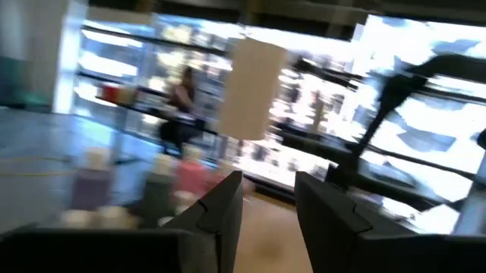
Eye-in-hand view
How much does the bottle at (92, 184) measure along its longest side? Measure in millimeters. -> Roughly 75mm
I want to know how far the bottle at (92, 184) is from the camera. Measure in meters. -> Roughly 0.286m
